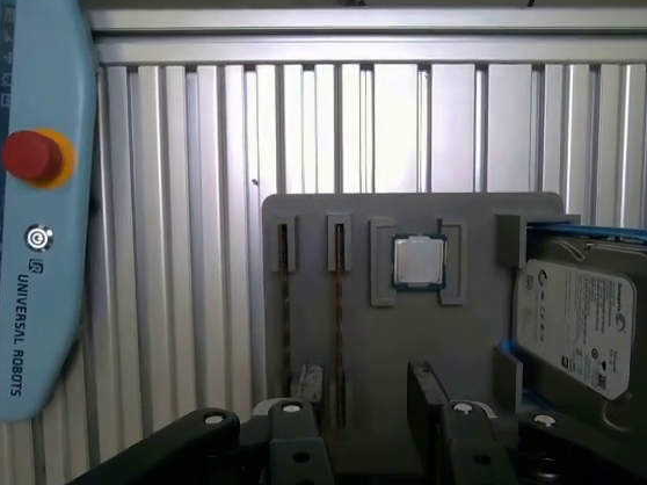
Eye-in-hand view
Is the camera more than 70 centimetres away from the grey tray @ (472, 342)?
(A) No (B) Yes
A
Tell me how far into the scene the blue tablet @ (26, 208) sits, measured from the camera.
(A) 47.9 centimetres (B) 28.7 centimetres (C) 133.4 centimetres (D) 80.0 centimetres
B
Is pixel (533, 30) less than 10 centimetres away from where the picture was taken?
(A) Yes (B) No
B
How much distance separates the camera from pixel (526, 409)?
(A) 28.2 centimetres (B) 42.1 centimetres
A
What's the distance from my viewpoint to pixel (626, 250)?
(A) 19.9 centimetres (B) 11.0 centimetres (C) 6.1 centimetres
A
